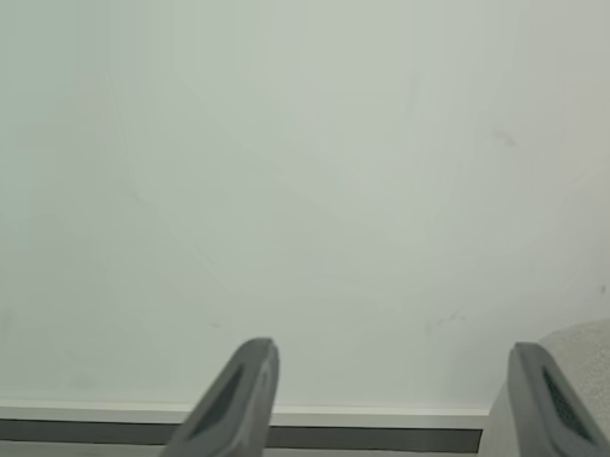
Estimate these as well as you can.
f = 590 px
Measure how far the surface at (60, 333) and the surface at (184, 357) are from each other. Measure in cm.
16 cm

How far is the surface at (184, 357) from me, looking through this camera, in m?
0.79 m

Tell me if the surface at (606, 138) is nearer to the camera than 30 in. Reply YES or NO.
YES

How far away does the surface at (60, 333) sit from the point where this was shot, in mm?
811 mm

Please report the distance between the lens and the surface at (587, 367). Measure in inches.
15 in

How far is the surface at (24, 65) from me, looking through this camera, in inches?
28 in

